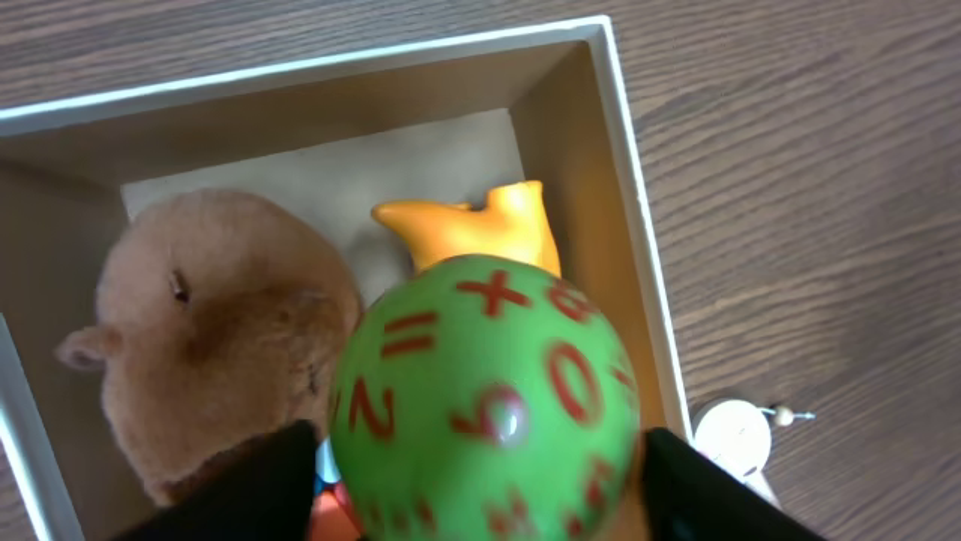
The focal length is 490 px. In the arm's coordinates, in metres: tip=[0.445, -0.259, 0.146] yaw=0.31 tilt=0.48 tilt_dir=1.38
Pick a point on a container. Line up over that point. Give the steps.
Container: pixel (578, 166)
Where the gripper would land: (477, 444)
Gap right in the image ≈ 0.060 m
Gap up in the image ≈ 0.071 m
Image right, in the arm's axes = (cos(yaw), sin(yaw)) = (cos(0.31), sin(0.31)) = (0.952, 0.305)
Image up, in the arm's axes = (-sin(yaw), cos(yaw)) = (-0.305, 0.952)
Move = gap right × image right + gap up × image up = 0.060 × (0.952, 0.305) + 0.071 × (-0.305, 0.952) = (0.035, 0.086) m
New position = tip + move = (0.445, -0.259) + (0.035, 0.086) = (0.480, -0.173) m
Distance to move = √(0.035² + 0.086²) = 0.093 m
Lined up to begin with (within 0.02 m)? 0.093 ≥ 0.02, so no
